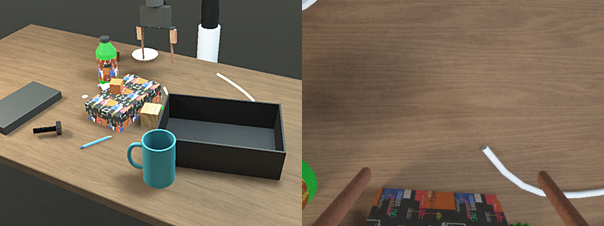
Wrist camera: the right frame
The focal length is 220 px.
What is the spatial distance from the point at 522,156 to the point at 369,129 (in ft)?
0.491

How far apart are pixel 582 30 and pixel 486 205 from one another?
18.3 centimetres

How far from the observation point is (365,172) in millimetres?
126

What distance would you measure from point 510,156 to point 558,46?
0.113m

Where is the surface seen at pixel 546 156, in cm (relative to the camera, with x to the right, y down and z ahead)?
(9.6, 4.4, 22.7)

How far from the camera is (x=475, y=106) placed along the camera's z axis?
0.672 feet

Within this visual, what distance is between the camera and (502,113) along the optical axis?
8.22 inches

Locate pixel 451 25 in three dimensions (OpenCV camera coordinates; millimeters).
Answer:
(-2, -72, 181)

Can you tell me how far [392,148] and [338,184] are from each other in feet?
0.213

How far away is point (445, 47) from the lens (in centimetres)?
18.6

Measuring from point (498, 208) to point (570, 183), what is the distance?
0.286ft

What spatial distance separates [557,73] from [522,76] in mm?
33

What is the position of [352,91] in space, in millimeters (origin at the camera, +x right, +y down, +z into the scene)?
(-86, -19, 193)

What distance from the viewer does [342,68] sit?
186mm

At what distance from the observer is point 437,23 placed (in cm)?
18.0

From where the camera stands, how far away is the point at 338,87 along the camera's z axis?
0.191 meters

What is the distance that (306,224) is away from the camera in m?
0.233

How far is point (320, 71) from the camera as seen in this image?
18.6 cm
